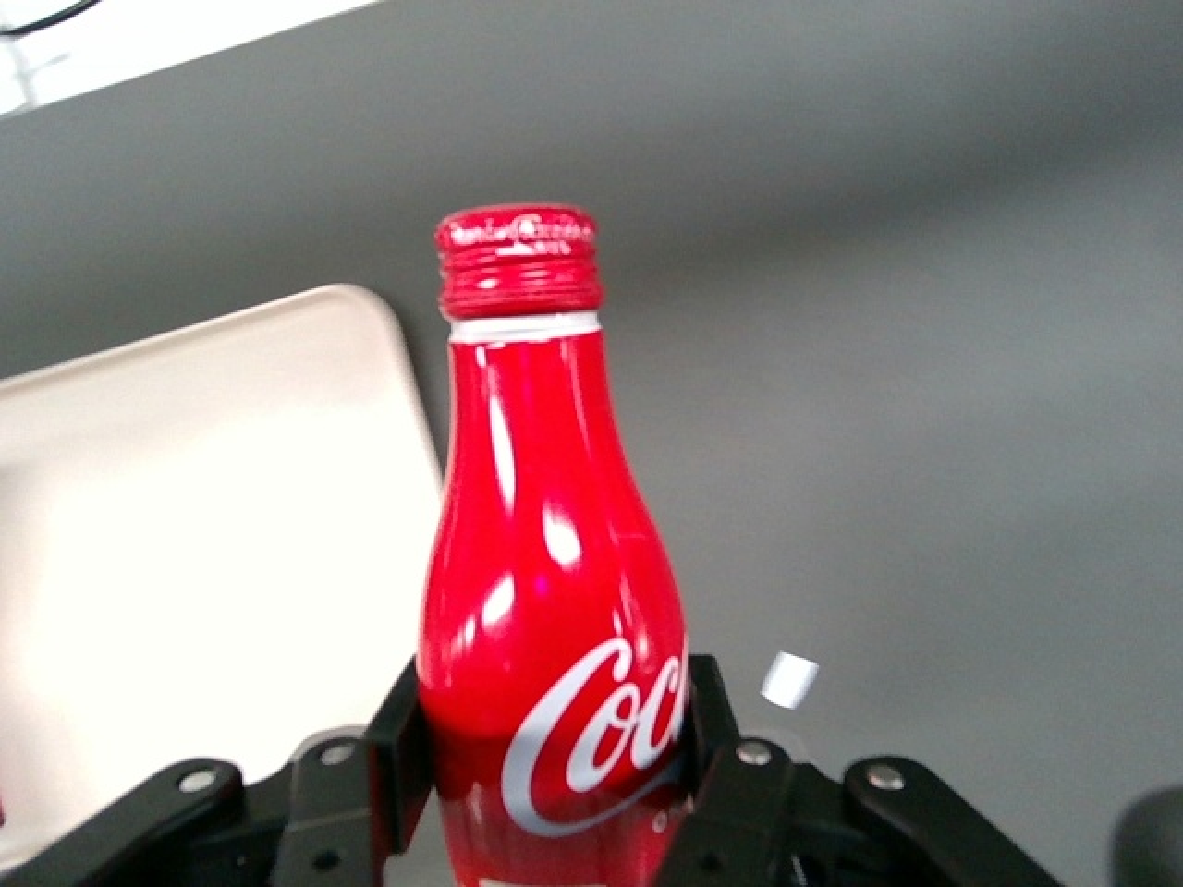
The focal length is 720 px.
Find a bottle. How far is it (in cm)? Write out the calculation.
Position in the image: (551, 636)
Edges: (435, 546), (662, 546)
Size in pixels = 662 - 435 = 227 px
Actual size ≈ 4.0 cm
Distance = focal length * actual size / size in pixels = 720 * 4.0 / 227 = 12.7 cm
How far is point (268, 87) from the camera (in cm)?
40.1
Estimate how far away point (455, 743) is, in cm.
12.3
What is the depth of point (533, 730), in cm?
11.7
